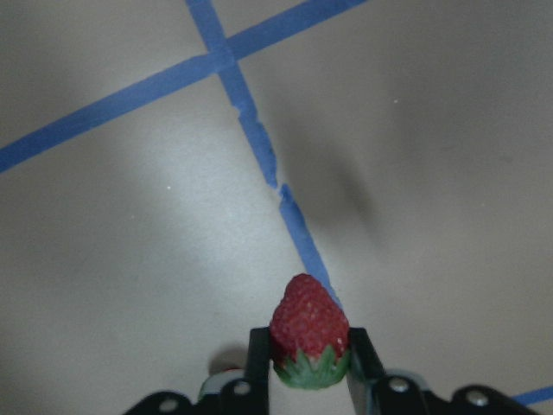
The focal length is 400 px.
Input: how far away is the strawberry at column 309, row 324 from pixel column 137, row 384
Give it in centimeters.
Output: 15.3 cm
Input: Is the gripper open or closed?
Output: The gripper is partly closed, gripping an object.
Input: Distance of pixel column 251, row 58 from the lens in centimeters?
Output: 17.3 cm
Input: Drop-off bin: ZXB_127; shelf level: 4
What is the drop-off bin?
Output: ZXB_127
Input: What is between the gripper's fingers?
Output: A strawberry
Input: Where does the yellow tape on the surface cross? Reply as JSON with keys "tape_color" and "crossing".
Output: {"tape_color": "blue, not yellow", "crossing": "near the top of the photo"}
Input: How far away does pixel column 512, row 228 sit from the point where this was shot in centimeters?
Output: 19.6 cm
